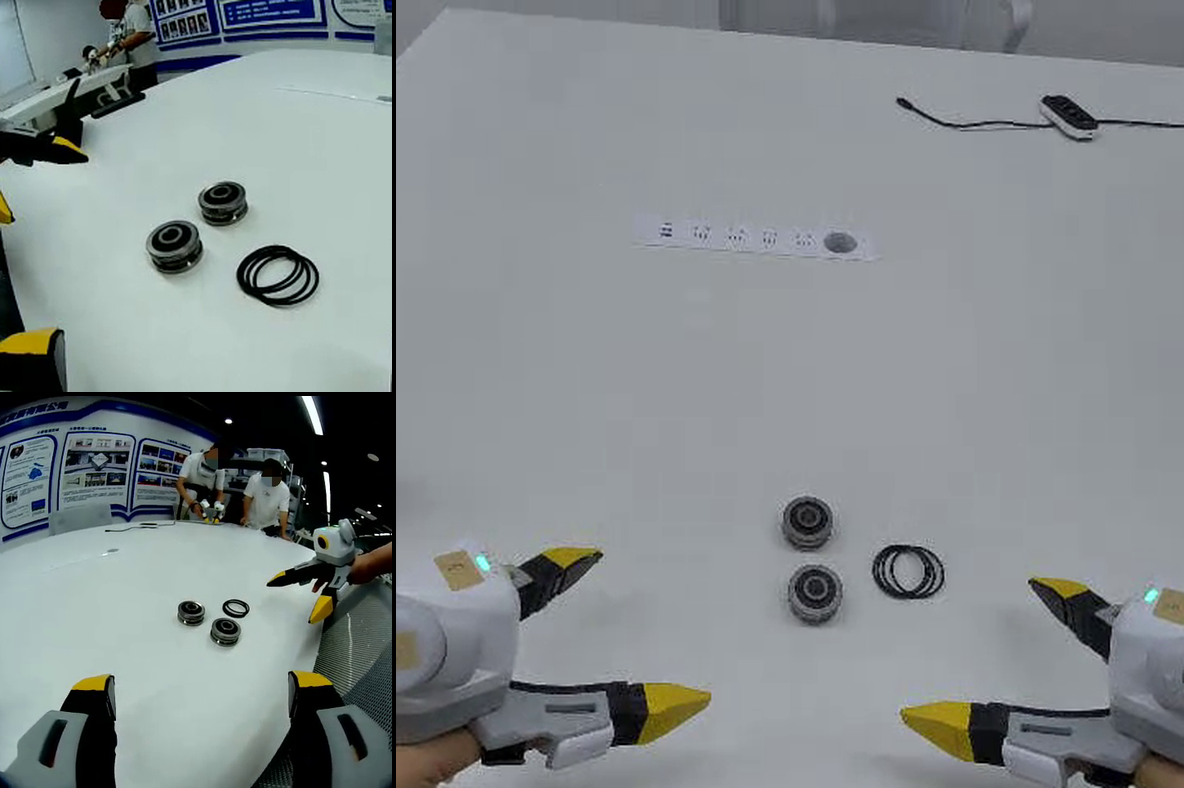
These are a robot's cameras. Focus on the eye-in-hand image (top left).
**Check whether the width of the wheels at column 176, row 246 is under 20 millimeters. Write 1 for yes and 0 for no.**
0

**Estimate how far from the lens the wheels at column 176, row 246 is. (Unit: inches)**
approximately 8 inches

